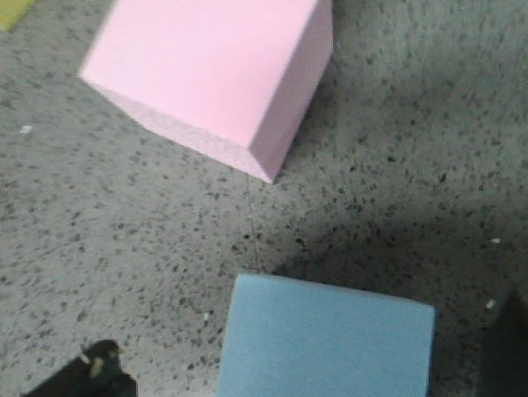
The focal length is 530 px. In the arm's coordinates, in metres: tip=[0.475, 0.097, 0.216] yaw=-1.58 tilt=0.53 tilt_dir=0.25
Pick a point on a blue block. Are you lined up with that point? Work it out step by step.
Blue block: at (320, 395)
Going straight down, the gripper lands at: (323, 360)
Offset right in the picture ≈ -0.001 m
Offset up in the picture ≈ -0.010 m
Picture right, in the arm's axes = (cos(yaw), sin(yaw)) = (cos(-1.58), sin(-1.58)) = (-0.009, -1.000)
Picture up, in the arm's axes = (-sin(yaw), cos(yaw)) = (1.000, -0.009)
Move = offset right * picture right + offset up * picture up = -0.001 * (-0.009, -1.000) + (-0.010) * (1.000, -0.009) = (-0.010, 0.001) m
New position = tip + move = (0.475, 0.097) + (-0.010, 0.001) = (0.465, 0.098) m
Distance to move = sqrt((-0.010)^2 + 0.001^2) = 0.010 m
Lined up (within 0.02 m)? 0.010 < 0.02, so yes
